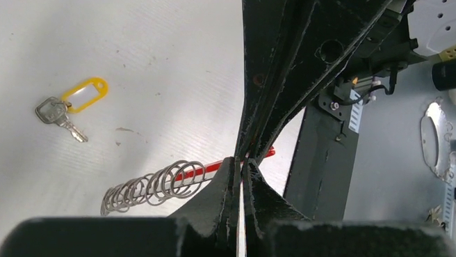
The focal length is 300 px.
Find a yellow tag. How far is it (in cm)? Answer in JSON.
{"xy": [90, 90], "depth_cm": 31.0}
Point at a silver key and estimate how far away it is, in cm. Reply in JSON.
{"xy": [51, 109], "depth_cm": 28.8}
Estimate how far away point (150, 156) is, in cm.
33.7
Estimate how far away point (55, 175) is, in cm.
28.6
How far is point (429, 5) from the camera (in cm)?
37.4
